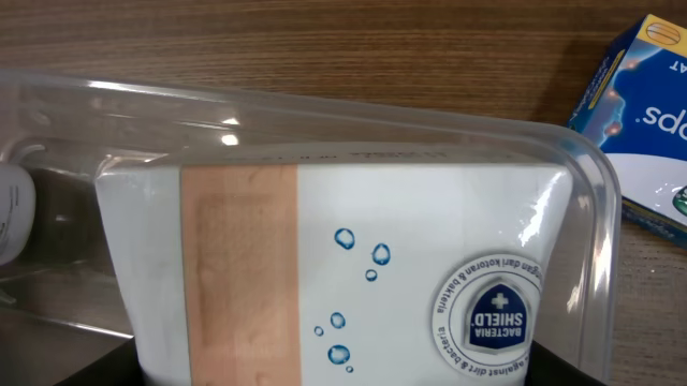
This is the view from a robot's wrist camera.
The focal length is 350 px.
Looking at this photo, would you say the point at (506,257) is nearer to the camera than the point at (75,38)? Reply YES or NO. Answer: YES.
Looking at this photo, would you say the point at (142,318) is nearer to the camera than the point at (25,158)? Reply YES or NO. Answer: YES.
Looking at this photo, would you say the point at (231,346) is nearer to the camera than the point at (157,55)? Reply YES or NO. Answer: YES.
